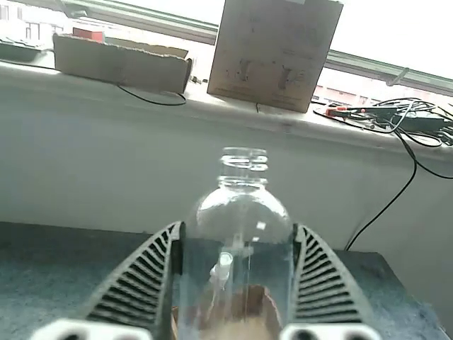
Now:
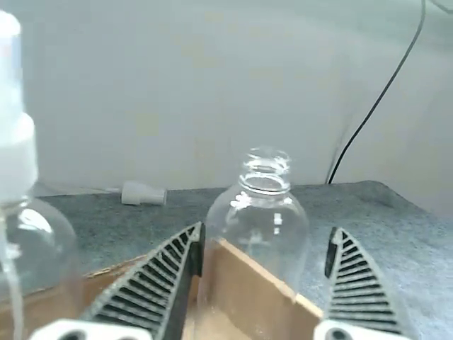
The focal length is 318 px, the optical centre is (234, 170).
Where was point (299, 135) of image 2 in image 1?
[329, 219]
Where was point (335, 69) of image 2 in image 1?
[359, 186]
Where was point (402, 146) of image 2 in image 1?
[406, 233]
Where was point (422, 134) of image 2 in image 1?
[423, 227]
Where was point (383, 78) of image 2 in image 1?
[394, 192]
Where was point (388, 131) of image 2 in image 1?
[395, 223]
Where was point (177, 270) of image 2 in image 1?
on the gripper
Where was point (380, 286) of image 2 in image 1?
on the gripper
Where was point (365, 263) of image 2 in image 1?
on the gripper
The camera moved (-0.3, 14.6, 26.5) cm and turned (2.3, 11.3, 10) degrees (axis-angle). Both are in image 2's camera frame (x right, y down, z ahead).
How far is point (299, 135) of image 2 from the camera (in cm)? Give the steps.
Same point in image 1: (329, 219)
Lens distortion: small
Corrected for the turn = (329, 219) rotated by (-2.3, -11.3, -10) degrees = (272, 219)
Parallax in y = 219 - 135 = 84 px
Pixels from centre = 219 - 170 = 49 px
Depth = (focal length * move down - pixels from centre * move ahead) / parallax = (318 * 14.6 - 49 * 26.5) / 84 = (4642.8 - 1298.5) / 84 = 3344.3 / 84 = 39.8 cm
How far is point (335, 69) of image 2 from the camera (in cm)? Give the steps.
Same point in image 1: (359, 186)
Lens distortion: small
Corrected for the turn = (359, 186) rotated by (-2.3, -11.3, -10) degrees = (293, 182)
Parallax in y = 182 - 69 = 113 px
Pixels from centre = 182 - 170 = 12 px
Depth = (focal length * move down - pixels from centre * move ahead) / parallax = (318 * 14.6 - 12 * 26.5) / 113 = (4642.8 - 318) / 113 = 4324.8 / 113 = 38.3 cm
